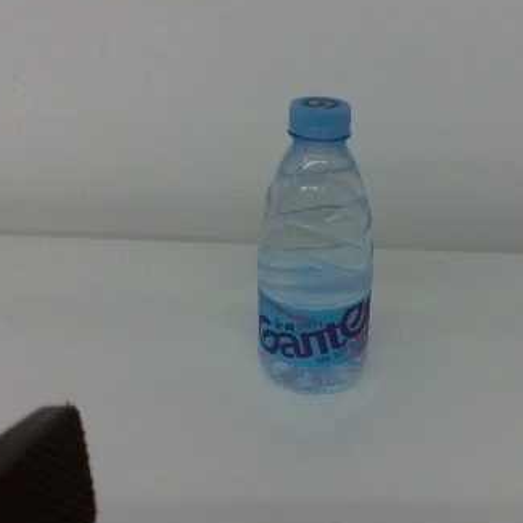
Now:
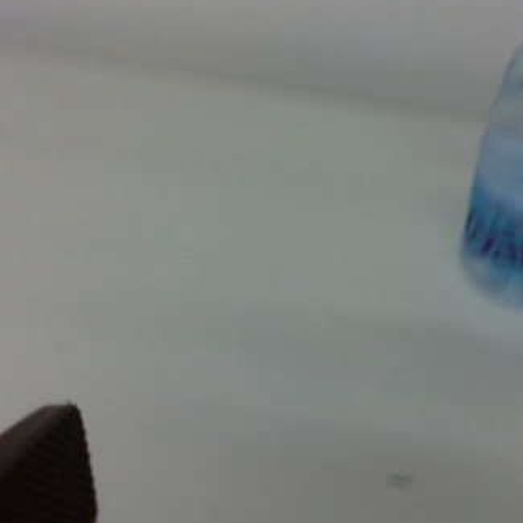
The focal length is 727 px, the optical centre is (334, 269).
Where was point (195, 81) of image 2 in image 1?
[9, 240]
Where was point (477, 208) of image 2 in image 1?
[263, 313]
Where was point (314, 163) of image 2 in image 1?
[127, 297]
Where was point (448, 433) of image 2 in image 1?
[257, 505]
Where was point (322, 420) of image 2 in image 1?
[145, 515]
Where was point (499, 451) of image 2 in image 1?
[302, 511]
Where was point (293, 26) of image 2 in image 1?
[100, 182]
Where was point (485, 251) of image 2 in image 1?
[275, 348]
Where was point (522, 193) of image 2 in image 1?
[293, 294]
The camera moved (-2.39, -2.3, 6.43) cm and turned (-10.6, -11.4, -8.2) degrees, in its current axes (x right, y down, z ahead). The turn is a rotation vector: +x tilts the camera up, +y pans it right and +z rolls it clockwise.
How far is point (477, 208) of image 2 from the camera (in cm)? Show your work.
Same point in image 1: (263, 313)
Lens distortion: small
With the camera's turn undone = (263, 313) rotated by (10.6, 11.4, 8.2) degrees = (412, 178)
Shift in x = 412 - 477 = -65 px
Pixels from centre = 412 - 334 = 78 px
Depth = (focal length · move right - pixels from centre · move ahead) / shift = (727 · (-2.39) - 78 · 6.43) / (-65) = (-1737.53 - 501.54) / (-65) = -2239.07 / (-65) = 34.4 cm
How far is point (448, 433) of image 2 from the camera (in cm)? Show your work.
Same point in image 1: (257, 505)
Lens distortion: small
With the camera's turn undone = (257, 505) rotated by (10.6, 11.4, 8.2) degrees = (380, 360)
Shift in y = 360 - 433 = -73 px
Pixels from centre = 360 - 269 = 91 px
Depth = (focal length · move down - pixels from centre · move ahead) / shift = (727 · (-2.3) - 91 · 6.43) / (-73) = (-1672.1 - 585.13) / (-73) = -2257.23 / (-73) = 30.9 cm
